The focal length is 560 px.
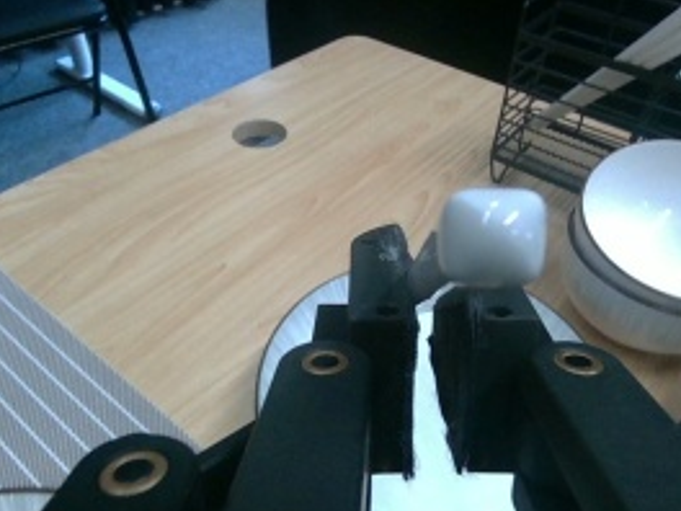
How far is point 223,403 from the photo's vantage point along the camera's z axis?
0.314 meters

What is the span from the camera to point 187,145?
50.2 centimetres

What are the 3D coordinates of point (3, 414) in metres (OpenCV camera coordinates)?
(-0.180, 0.085, 0.306)

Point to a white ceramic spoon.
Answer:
[491, 238]

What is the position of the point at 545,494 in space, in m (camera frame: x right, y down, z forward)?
(0.027, 0.031, 0.072)

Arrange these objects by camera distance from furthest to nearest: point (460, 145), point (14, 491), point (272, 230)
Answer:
point (460, 145) > point (272, 230) > point (14, 491)

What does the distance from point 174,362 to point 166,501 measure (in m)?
0.294

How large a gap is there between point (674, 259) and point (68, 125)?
173.3 cm

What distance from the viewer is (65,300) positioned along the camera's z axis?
14.41 inches

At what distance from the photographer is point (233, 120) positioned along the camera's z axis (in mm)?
537

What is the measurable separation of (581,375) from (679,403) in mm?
306

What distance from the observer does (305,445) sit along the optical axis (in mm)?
59

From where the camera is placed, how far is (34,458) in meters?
0.288

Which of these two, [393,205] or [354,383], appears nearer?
[354,383]

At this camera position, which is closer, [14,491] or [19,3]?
[14,491]

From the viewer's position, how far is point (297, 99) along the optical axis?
57.2cm

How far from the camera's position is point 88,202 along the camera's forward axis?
1.442 feet

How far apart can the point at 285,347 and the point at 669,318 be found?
0.205 m
